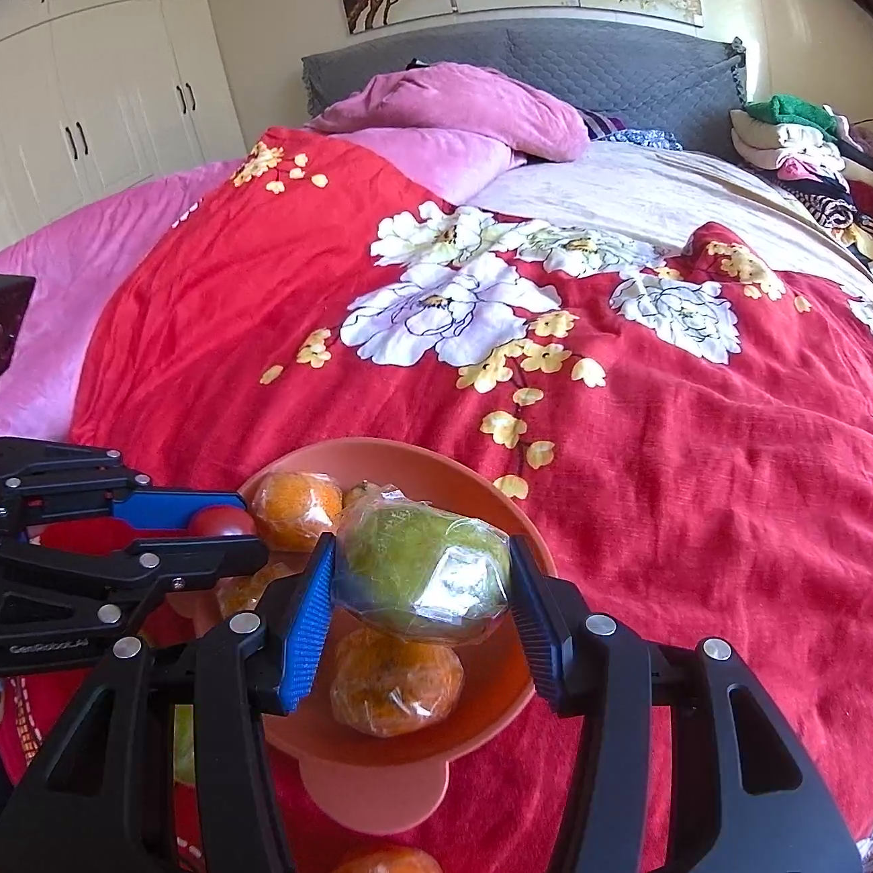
- How far is the plastic-wrapped green fruit located at [424, 574] from me, looking through this camera? Give it in centimeters. Roughly is fine. Answer in JSON.
- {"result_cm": 9}
- Does the plastic-wrapped green fruit located at [424, 574] have a width larger than 3 centimetres? Answer in JSON.
- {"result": true}
